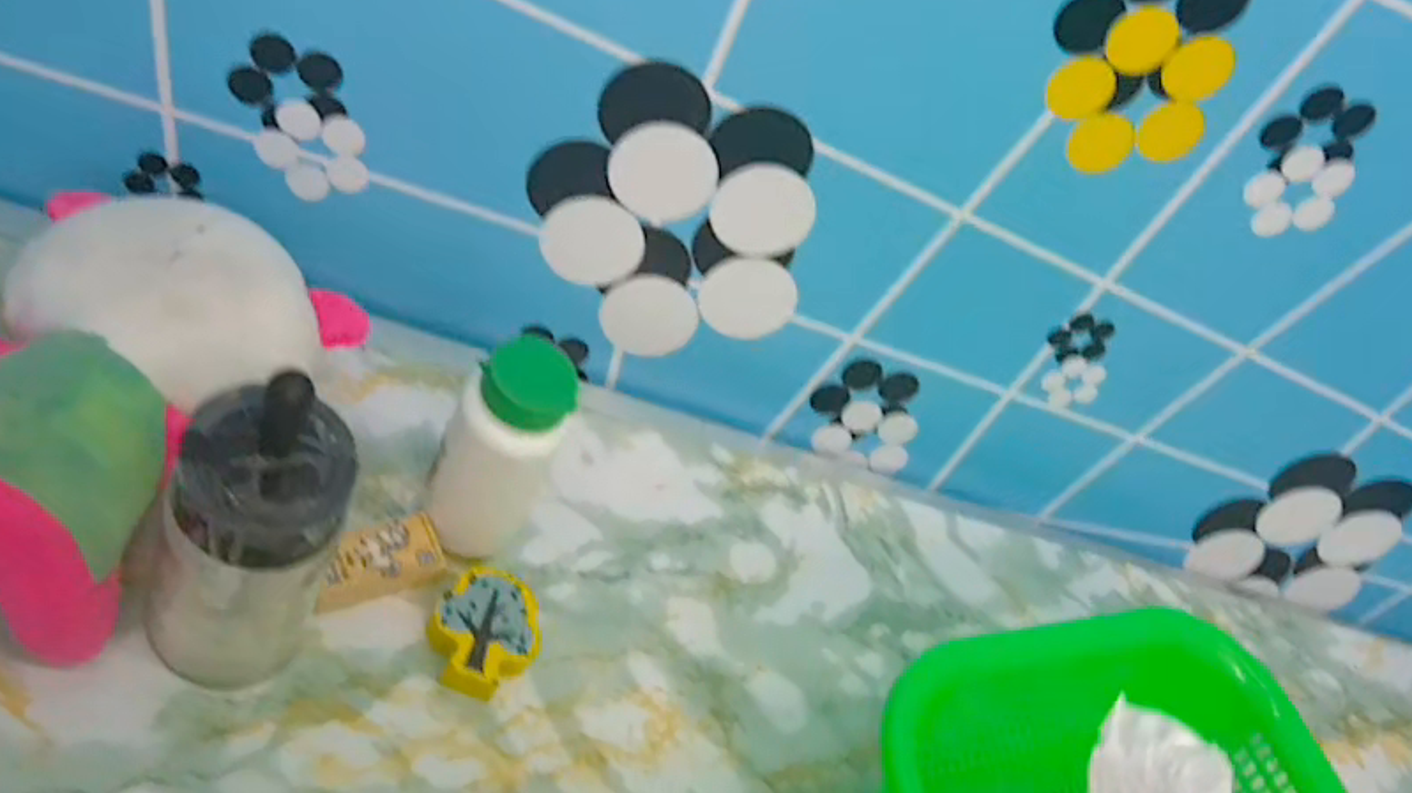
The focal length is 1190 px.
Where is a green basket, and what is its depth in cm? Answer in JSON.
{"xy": [997, 707], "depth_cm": 57.4}
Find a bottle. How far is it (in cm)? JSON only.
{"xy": [515, 412], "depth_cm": 49.9}
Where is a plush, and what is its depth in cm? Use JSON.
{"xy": [7, 470], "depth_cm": 41.9}
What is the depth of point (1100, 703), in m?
0.622
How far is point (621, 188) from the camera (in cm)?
60.9
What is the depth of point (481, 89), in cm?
56.5
